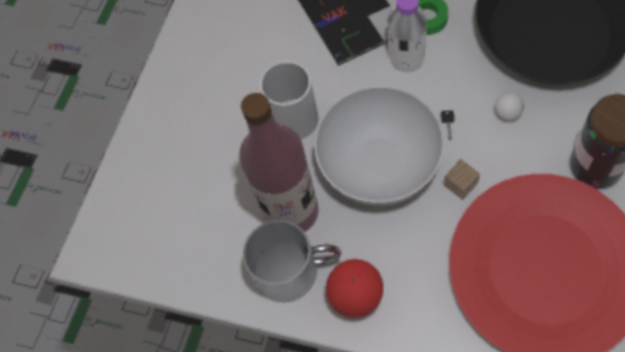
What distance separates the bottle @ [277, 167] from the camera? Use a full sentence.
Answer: The bottle @ [277, 167] has a depth from the camera of 35.9 inches.
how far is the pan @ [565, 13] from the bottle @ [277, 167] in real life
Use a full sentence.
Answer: The real-world distance between the bottle @ [277, 167] and the pan @ [565, 13] is approximately 22.4 inches.
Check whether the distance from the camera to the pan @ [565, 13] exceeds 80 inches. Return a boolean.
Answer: false
